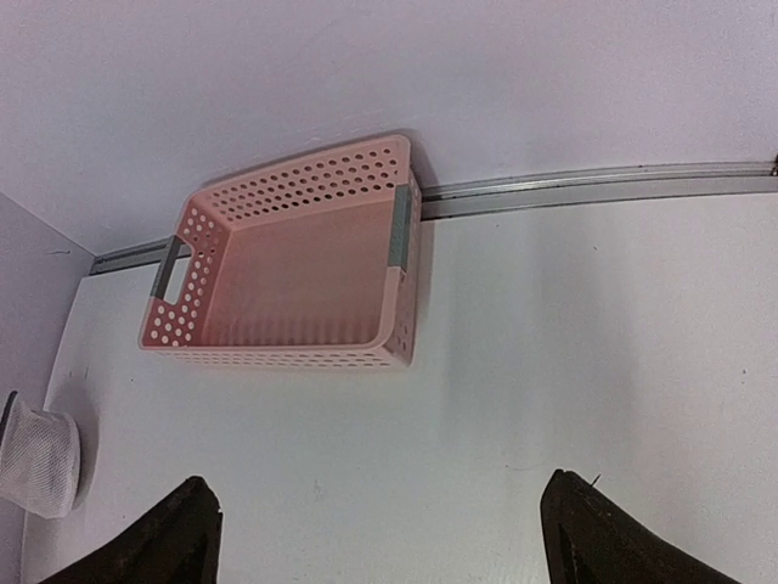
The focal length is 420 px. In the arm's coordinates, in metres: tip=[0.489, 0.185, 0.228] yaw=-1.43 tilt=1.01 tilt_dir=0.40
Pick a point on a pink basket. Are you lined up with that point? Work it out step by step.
Pink basket: at (300, 280)
Going straight down, the gripper lands at: (498, 496)
Gap right in the picture ≈ -0.183 m
Gap up in the picture ≈ 0.226 m
Picture right, in the arm's axes = (cos(yaw), sin(yaw)) = (cos(-1.43), sin(-1.43)) = (0.140, -0.990)
Picture up, in the arm's axes = (-sin(yaw), cos(yaw)) = (0.990, 0.140)
Move = gap right × picture right + gap up × picture up = -0.183 × (0.140, -0.990) + 0.226 × (0.990, 0.140) = (0.198, 0.213) m
Target = tip + move = (0.489, 0.185) + (0.198, 0.213) = (0.687, 0.398) m
Distance to move = √(0.198² + 0.213²) = 0.291 m
Lined up (within 0.02 m)? 0.291 ≥ 0.02, so no
